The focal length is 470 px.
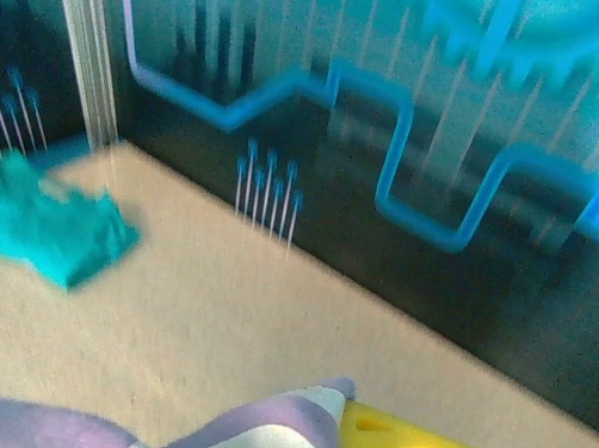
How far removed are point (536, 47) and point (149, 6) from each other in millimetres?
535

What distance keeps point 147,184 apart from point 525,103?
58.9 cm

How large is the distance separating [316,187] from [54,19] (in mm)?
488

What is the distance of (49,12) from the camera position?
738 mm

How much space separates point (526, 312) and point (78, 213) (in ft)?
1.948

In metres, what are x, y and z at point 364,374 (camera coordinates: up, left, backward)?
(-0.188, -0.081, -0.569)

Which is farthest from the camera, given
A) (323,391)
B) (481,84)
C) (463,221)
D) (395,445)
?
(463,221)

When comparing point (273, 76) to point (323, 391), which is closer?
point (323, 391)

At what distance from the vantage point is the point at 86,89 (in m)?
0.834

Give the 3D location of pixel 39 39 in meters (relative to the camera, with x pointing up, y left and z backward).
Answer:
(0.280, 0.395, -0.746)

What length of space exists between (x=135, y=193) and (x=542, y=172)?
0.597m

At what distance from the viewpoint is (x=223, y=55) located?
65.5 centimetres

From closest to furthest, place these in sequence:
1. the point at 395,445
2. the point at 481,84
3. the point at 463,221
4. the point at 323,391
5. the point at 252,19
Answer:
the point at 395,445
the point at 323,391
the point at 481,84
the point at 463,221
the point at 252,19

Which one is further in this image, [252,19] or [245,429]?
[252,19]

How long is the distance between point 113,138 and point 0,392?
1.742 ft

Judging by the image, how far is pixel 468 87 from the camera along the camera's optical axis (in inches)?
18.62

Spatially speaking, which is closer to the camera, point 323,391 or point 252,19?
point 323,391

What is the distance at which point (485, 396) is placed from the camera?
1.865 feet

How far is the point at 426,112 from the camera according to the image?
51.2 centimetres

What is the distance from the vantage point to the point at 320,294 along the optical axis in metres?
0.661

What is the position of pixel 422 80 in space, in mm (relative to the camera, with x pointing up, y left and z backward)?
(153, -132, -499)

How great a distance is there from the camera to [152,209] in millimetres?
747

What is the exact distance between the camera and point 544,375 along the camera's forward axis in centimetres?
55.8
